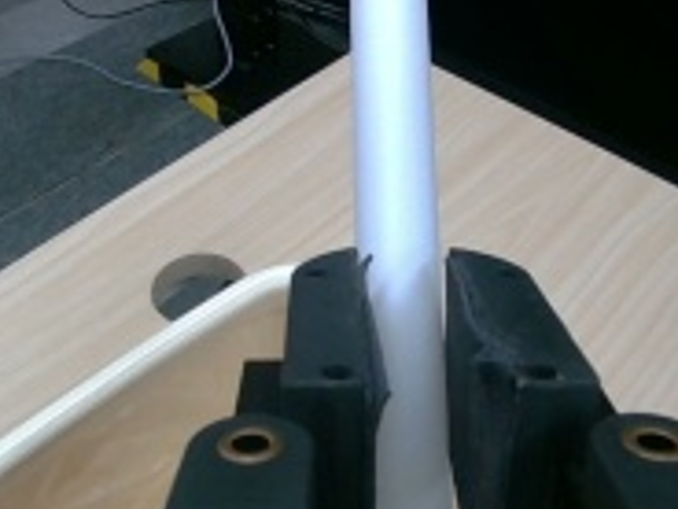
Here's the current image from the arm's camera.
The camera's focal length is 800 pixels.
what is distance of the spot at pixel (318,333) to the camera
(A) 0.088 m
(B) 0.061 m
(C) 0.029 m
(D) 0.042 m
(A) 0.088 m
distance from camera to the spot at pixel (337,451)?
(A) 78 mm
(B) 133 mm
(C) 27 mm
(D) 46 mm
(A) 78 mm
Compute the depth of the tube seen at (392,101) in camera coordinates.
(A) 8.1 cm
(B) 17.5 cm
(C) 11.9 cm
(C) 11.9 cm
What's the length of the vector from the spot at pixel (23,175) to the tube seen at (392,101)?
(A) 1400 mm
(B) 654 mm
(A) 1400 mm
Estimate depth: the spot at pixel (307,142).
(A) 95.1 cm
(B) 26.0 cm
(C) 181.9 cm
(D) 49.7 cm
(D) 49.7 cm
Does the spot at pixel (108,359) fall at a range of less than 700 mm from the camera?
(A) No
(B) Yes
(B) Yes
